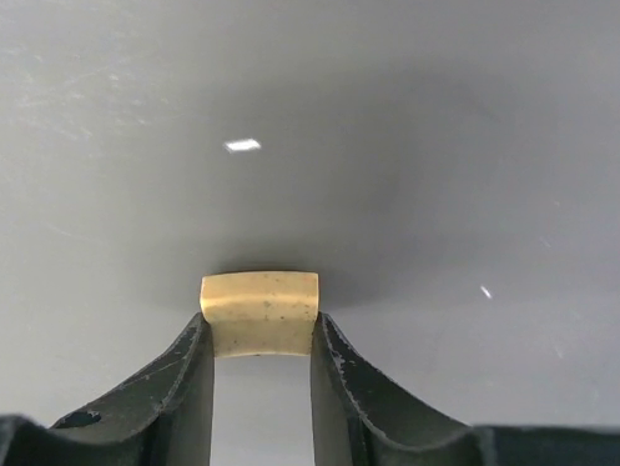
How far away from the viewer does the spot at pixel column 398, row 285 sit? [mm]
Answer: Roughly 151 mm.
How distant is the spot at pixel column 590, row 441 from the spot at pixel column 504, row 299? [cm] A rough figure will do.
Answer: roughly 13 cm
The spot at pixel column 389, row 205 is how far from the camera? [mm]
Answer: 134 mm from the camera.
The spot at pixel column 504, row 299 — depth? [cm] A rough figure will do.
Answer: Maybe 16 cm.
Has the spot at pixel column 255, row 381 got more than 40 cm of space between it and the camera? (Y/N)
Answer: N
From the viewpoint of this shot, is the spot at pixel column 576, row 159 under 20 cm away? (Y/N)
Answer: Y
